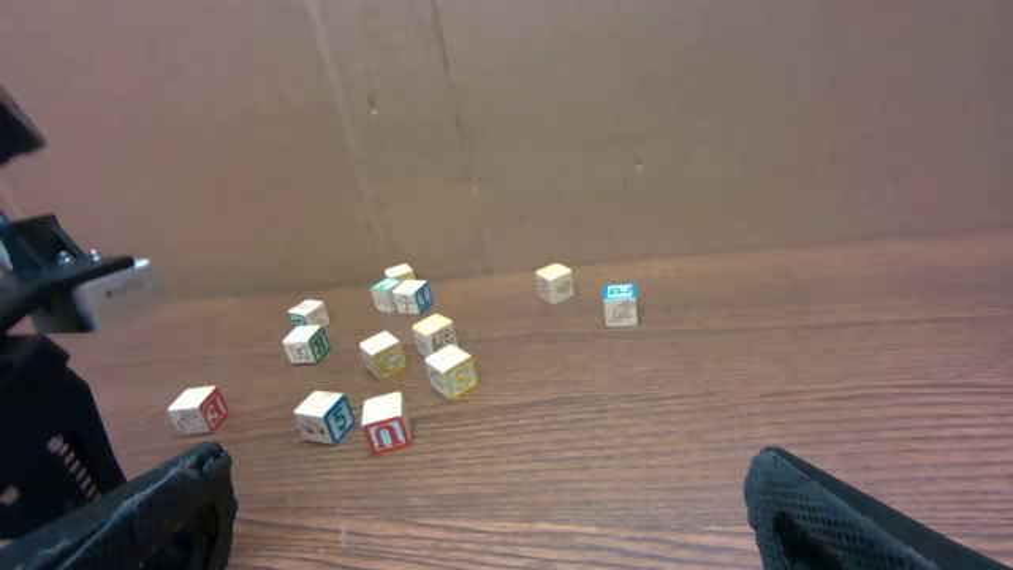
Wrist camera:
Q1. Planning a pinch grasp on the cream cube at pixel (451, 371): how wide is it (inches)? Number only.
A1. 1.6

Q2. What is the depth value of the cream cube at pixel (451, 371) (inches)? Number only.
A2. 16.7

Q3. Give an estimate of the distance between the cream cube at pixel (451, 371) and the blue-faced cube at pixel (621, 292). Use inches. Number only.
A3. 6.9

